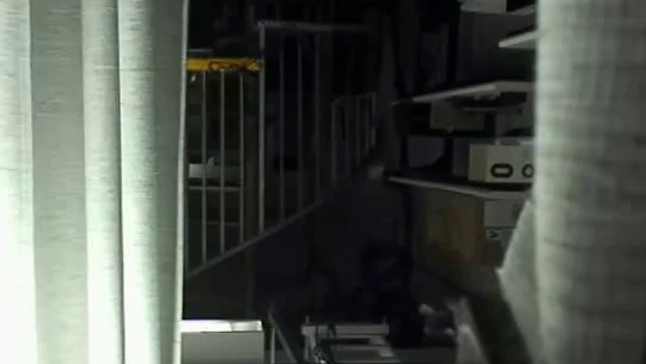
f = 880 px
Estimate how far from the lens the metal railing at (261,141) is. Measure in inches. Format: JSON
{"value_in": 186.1}
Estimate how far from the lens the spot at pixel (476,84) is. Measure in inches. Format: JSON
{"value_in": 142.7}
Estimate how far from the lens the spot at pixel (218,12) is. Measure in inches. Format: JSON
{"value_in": 195.2}
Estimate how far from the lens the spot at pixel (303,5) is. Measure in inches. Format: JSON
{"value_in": 190.5}
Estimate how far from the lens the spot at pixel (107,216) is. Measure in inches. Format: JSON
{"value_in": 48.4}
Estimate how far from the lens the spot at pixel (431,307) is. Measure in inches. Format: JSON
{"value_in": 171.9}
